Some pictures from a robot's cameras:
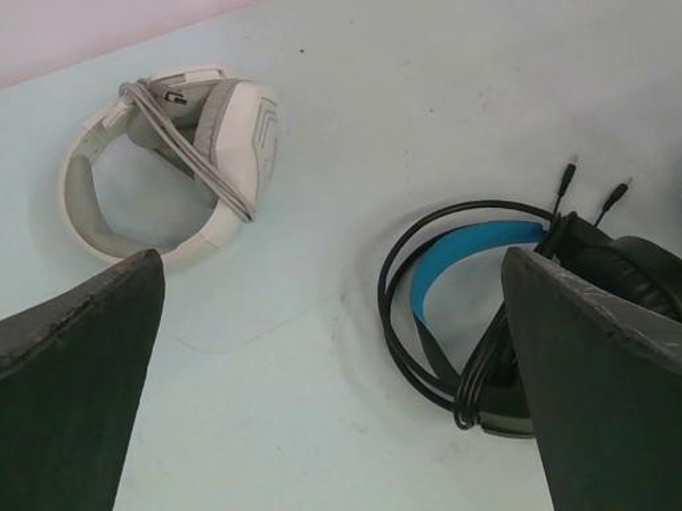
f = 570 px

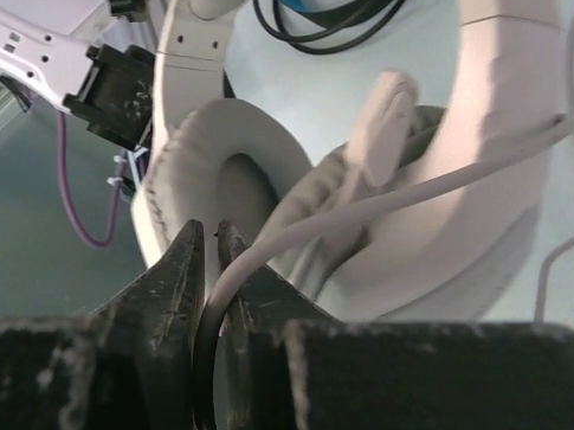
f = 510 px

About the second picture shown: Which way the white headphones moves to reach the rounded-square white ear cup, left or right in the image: left.
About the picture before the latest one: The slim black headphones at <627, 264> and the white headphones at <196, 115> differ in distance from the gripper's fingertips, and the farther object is the white headphones.
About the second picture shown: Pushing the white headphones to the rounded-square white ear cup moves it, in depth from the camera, farther
